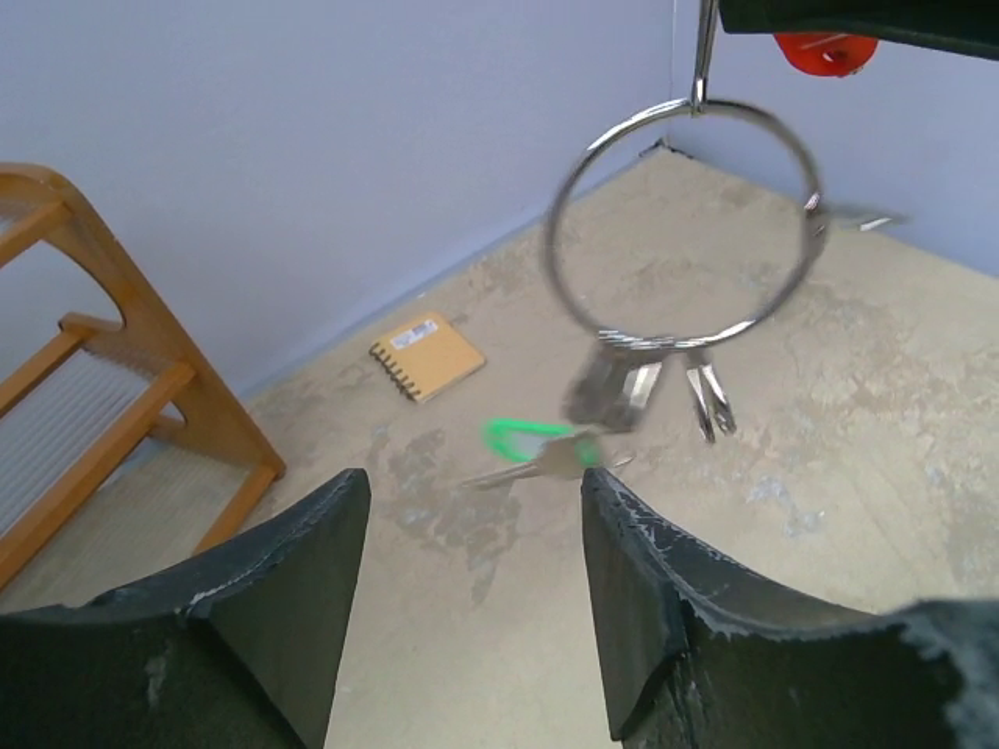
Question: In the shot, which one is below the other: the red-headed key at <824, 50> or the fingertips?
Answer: The fingertips

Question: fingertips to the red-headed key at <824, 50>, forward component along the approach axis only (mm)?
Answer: 78 mm

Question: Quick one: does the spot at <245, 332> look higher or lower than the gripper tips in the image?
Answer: Higher

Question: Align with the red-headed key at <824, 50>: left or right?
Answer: Right

